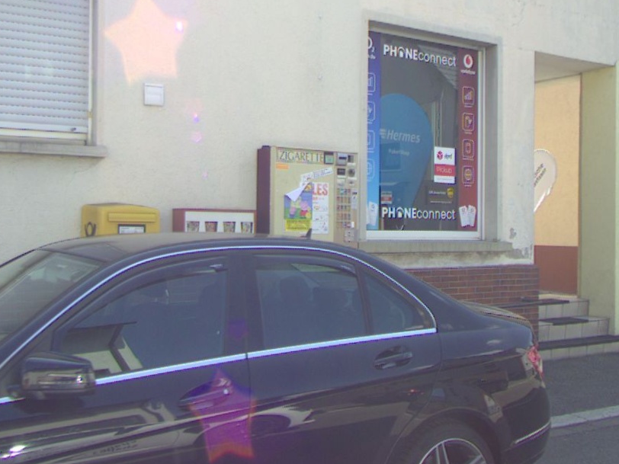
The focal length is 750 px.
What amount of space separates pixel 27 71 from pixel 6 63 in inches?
6.4

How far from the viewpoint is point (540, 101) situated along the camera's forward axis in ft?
53.1

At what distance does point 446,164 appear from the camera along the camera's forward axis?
8227 mm

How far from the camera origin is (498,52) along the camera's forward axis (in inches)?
329

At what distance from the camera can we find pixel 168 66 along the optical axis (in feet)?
19.6

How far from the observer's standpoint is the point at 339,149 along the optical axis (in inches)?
266

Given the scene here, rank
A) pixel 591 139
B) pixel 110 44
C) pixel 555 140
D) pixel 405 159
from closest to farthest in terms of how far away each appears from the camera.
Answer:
pixel 110 44 → pixel 405 159 → pixel 591 139 → pixel 555 140

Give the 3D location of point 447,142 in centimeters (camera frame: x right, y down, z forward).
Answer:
(158, -101, 899)

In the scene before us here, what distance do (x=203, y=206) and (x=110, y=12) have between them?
1633 mm

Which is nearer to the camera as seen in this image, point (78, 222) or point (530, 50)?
point (78, 222)

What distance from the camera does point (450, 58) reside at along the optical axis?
8.24 m

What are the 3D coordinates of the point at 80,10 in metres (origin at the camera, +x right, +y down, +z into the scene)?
(-1.78, -1.65, 5.61)

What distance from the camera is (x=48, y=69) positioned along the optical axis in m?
5.47

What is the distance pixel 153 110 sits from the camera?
5.91 meters

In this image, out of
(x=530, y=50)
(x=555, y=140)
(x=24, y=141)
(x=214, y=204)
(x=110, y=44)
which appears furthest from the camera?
(x=555, y=140)

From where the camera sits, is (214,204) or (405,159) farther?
(405,159)

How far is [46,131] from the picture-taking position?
551 centimetres

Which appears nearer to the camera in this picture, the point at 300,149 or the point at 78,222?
the point at 78,222

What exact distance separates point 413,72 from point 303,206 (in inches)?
255

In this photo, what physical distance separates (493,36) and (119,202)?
4803 millimetres

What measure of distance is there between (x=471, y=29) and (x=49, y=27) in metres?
4.56

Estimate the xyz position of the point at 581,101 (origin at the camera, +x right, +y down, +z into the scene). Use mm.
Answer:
(3319, -1557, 9769)

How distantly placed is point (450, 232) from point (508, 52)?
2.01 m
